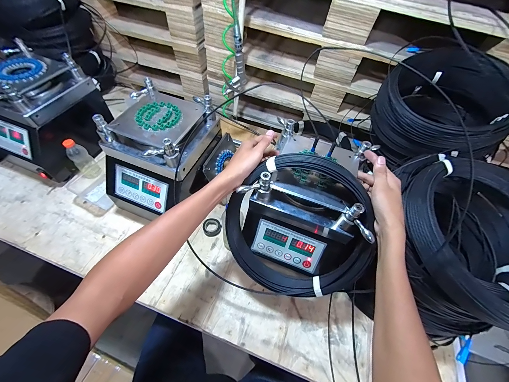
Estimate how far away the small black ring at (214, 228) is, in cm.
65.2
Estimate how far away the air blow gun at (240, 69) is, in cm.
62.5
